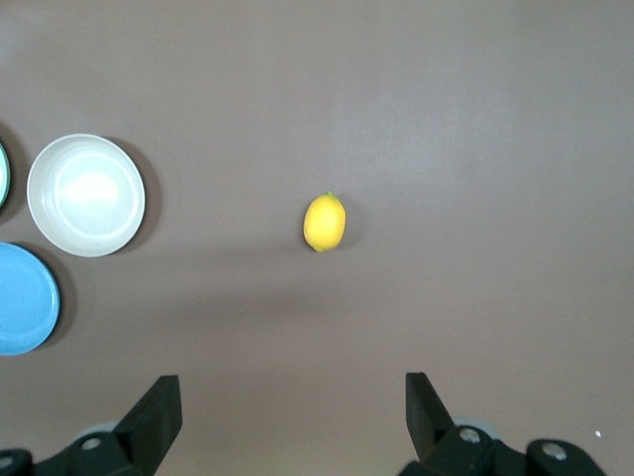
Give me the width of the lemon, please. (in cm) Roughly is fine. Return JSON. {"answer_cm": 6}
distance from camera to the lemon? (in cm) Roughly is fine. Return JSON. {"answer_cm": 56}
